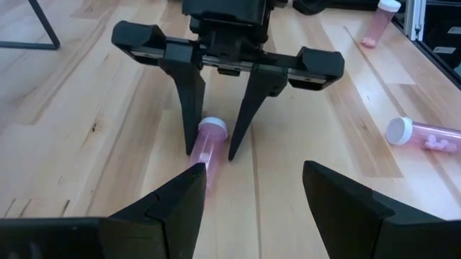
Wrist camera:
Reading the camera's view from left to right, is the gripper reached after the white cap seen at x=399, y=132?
No
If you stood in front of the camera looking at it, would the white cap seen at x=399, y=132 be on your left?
Yes
